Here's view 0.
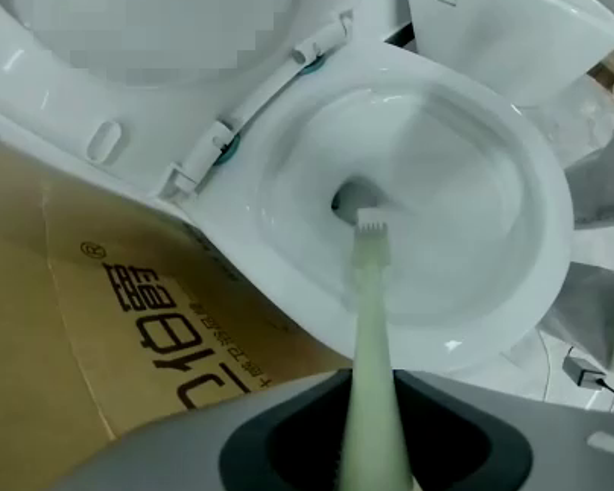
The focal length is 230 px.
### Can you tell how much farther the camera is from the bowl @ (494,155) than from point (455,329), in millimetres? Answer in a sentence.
It's 56 mm deeper.

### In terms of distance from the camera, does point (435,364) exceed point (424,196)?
no

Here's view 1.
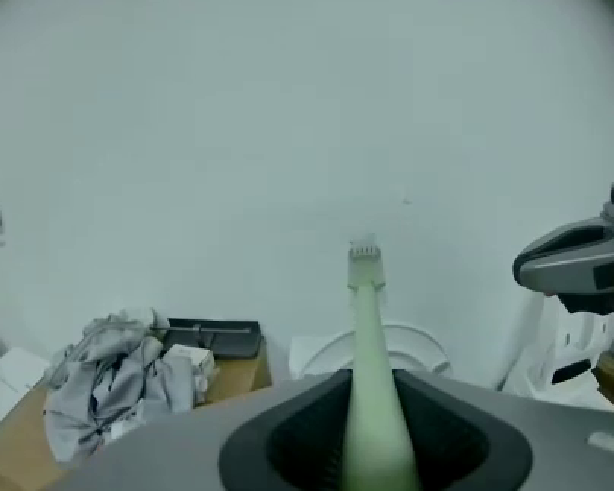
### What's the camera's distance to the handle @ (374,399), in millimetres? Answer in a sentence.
It's 80 mm away.

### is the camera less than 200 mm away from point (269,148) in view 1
no

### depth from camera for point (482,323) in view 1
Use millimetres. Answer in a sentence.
Its depth is about 590 mm.

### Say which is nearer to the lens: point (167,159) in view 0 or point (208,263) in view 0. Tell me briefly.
Point (167,159) in view 0, I think.

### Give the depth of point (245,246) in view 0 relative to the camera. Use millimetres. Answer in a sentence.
The camera is 251 mm from point (245,246) in view 0.

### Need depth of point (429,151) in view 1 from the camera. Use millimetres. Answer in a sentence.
Point (429,151) in view 1 sits about 515 mm away.

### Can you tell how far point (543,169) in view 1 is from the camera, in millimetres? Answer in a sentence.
It's 479 mm away.

